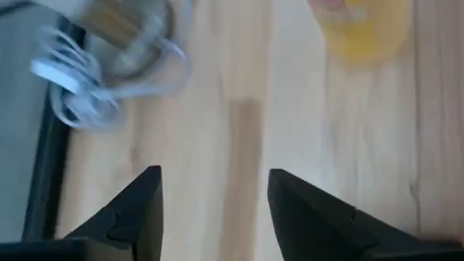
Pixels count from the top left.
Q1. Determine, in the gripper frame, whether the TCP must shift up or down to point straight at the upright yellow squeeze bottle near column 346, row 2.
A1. It's up in the gripper's frame.

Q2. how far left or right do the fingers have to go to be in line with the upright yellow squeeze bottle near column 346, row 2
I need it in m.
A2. My estimate is 0.059 metres to the right.

